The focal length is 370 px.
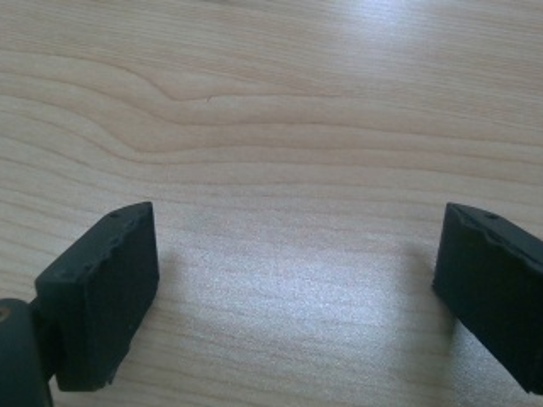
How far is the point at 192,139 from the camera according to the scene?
128mm

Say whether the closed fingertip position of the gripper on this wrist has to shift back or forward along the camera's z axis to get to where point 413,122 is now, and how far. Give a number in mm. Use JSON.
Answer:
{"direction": "forward", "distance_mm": 20}

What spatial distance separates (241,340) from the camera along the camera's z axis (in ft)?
0.32

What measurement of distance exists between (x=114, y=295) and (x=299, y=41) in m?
0.12

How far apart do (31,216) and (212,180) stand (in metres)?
0.06

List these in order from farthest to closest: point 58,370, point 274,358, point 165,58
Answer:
1. point 165,58
2. point 274,358
3. point 58,370

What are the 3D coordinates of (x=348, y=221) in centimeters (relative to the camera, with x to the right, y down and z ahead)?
(2.4, 0.5, 11.4)

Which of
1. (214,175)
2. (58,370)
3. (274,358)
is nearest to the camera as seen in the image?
(58,370)

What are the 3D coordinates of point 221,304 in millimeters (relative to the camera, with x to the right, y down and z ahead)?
(-14, 28, 102)

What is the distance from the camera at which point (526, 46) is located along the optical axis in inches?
5.97

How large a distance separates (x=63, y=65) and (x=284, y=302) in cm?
12.7

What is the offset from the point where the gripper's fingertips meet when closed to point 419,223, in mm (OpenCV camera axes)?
(39, 0, 2)

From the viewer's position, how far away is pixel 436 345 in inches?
3.86

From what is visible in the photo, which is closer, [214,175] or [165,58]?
[214,175]

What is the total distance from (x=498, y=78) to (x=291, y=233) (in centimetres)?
10.5

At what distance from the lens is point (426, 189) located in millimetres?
120

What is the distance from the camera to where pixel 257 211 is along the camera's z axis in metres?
0.12

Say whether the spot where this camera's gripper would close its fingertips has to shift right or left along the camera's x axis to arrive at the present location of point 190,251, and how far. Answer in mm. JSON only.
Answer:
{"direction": "left", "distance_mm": 31}

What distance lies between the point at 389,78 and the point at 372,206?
0.186 feet

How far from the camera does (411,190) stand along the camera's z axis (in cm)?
12.0

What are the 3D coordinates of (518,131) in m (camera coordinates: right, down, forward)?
(0.088, -0.026, 0.131)

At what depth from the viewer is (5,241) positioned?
10.9cm

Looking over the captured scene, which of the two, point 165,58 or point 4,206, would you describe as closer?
point 4,206

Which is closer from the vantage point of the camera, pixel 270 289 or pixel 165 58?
pixel 270 289

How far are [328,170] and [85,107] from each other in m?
0.09

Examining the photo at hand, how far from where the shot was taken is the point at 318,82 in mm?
141

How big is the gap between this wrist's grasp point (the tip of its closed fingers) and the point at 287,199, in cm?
0.9
